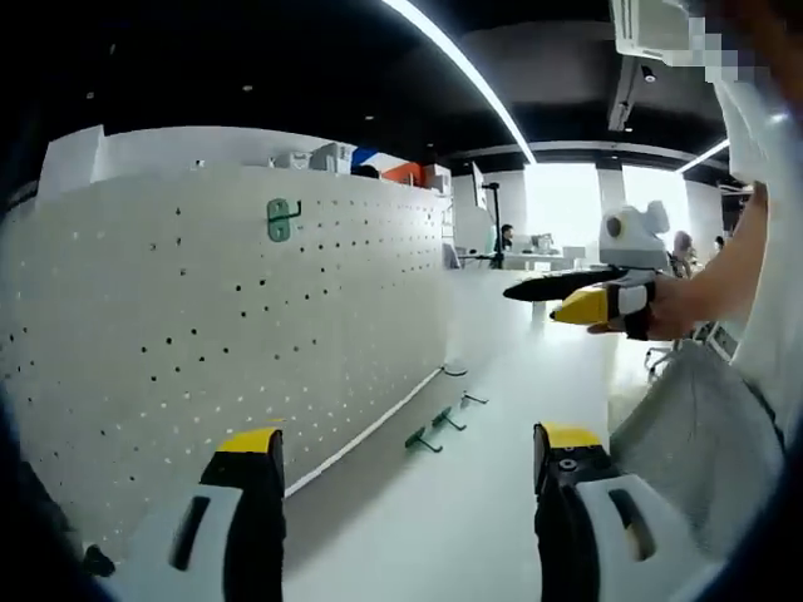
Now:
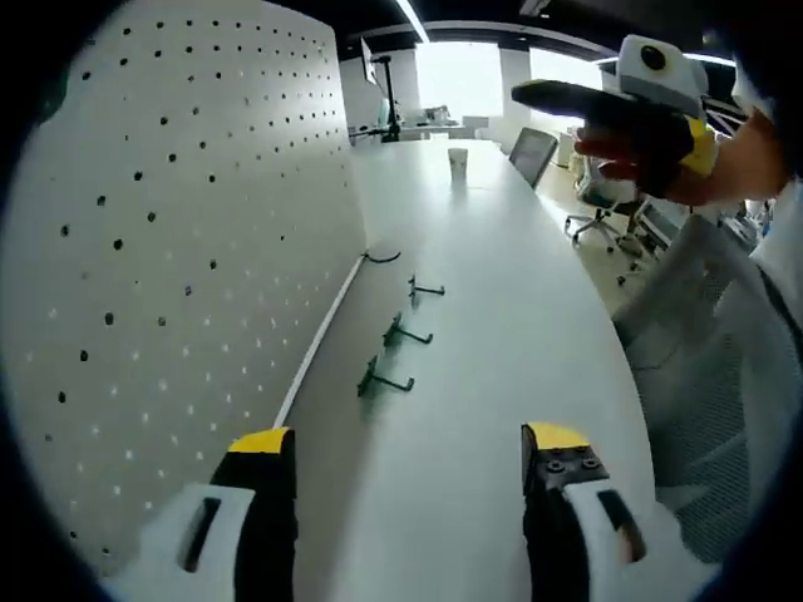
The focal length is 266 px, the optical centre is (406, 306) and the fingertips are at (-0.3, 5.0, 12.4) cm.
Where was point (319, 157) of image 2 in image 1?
[412, 280]
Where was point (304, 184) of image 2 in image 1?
[398, 298]
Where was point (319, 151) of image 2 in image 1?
[413, 277]
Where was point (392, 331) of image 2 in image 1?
[440, 417]
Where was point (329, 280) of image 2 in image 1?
[405, 381]
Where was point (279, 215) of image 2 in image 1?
[374, 317]
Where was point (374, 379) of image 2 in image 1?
[419, 440]
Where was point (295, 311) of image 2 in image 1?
[372, 395]
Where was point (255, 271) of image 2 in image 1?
[347, 357]
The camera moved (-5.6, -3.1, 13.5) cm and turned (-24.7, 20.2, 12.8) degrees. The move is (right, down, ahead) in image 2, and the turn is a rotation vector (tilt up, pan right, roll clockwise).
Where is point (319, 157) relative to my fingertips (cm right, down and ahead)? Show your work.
Match in image 1: (412, 280)
Lens distortion: too large to triangulate
Depth by eye ≈ 24.8 cm
Right of the camera ≈ -9.5 cm
Down from the camera ≈ -16.4 cm
Offset = (right, down, depth) − fingertips = (-9.5, -16.4, 24.8) − (-0.3, 5.0, 12.4) = (-9.2, -21.4, 12.4) cm
Between the fingers? no
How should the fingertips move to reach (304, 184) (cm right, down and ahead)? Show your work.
Match in image 1: (398, 298)
Lens distortion: too large to triangulate
Depth by eye ≈ 23.0 cm
Right of the camera ≈ -10.1 cm
Down from the camera ≈ -12.0 cm
Offset = (right, down, depth) − fingertips = (-10.1, -12.0, 23.0) − (-0.3, 5.0, 12.4) = (-9.8, -17.0, 10.6) cm
Between the fingers? no
